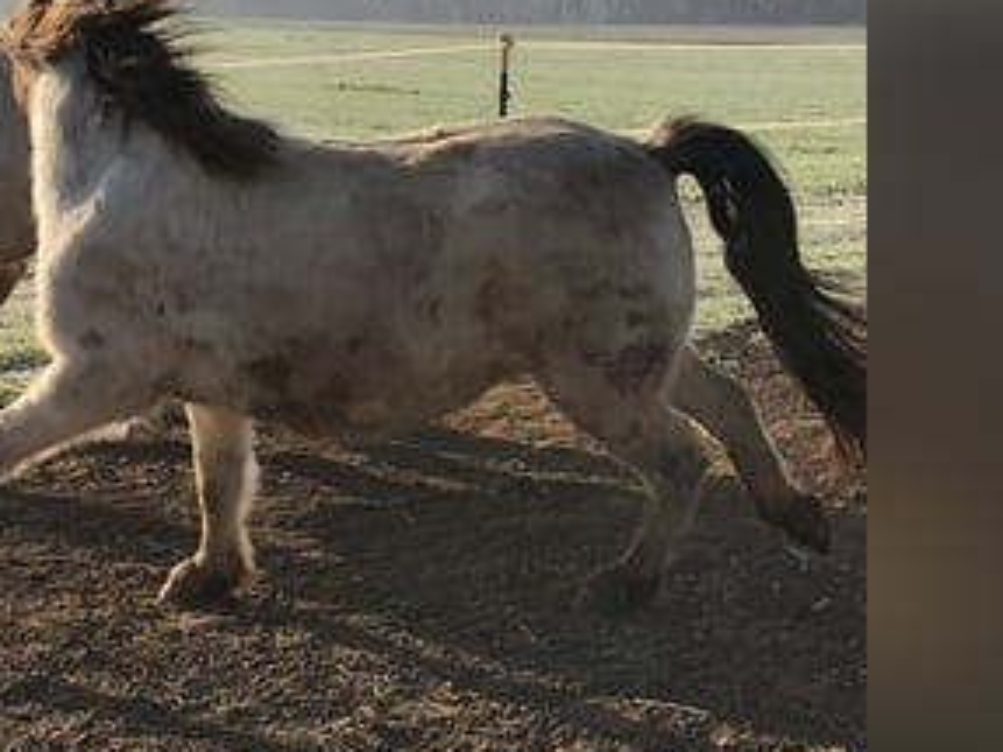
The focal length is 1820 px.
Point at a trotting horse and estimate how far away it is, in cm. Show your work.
Pixel: (379, 288)
Opposite edges: (43, 239), (861, 351)
Size in the image = sqrt((861 - 43)**2 + (351 - 239)**2) = 826 px
True size ~ 195.0 cm
Depth = focal length * true size / size in the image = 1820 * 195.0 / 826 = 429.7 cm
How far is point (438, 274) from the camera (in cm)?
426.8
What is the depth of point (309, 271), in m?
4.22
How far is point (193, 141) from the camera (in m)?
4.31
